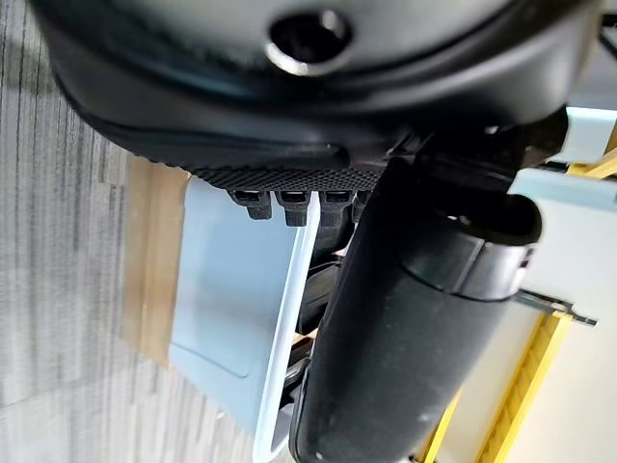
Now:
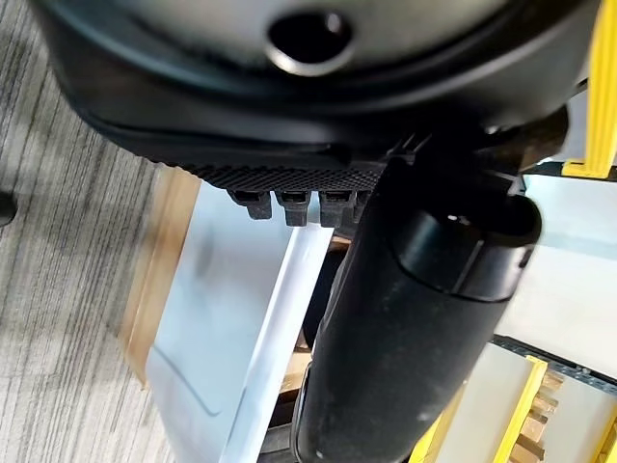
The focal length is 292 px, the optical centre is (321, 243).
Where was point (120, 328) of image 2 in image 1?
[123, 331]
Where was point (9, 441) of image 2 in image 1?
[58, 435]
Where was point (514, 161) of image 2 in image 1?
on the gripper
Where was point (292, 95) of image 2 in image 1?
on the gripper
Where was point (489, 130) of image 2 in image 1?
on the gripper
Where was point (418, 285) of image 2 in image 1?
on the gripper
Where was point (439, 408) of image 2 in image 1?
on the gripper
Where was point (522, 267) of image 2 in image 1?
on the gripper
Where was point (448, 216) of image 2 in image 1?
on the gripper
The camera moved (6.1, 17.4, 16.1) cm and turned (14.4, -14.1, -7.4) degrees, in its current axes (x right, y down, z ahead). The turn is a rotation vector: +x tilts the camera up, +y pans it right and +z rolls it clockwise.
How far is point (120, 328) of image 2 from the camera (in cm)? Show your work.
Same point in image 1: (123, 331)
Lens distortion: small
With the camera's turn undone = (123, 331) rotated by (-14.4, 14.1, 7.4) degrees = (188, 379)
Disparity in x = 188 − 120 = 68 px
Pixels from centre = 188 − 321 = -133 px
Depth = (focal length × move right − pixels from centre × move ahead) / disparity = (292 × 6.1 − (-133) × 16.1) / 68 = (1781.2 − (-2141.3)) / 68 = 3922.5 / 68 = 57.7 cm
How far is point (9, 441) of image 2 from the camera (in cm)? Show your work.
Same point in image 1: (58, 435)
Lens distortion: too large to triangulate
Depth by eye ≈ 49.4 cm
